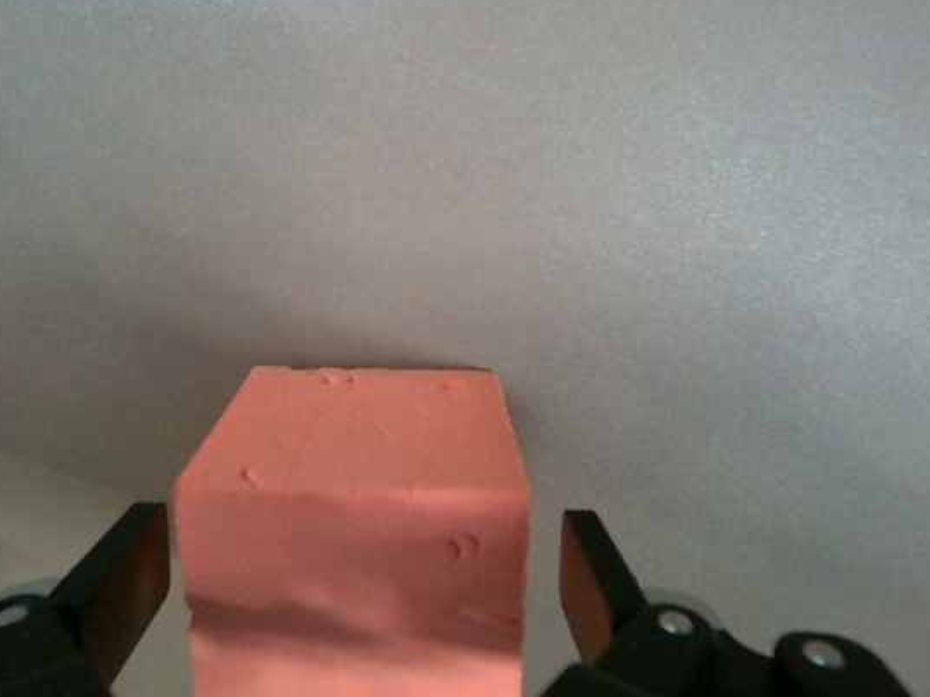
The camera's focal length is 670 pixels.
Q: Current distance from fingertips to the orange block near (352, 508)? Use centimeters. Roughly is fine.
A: approx. 6 cm
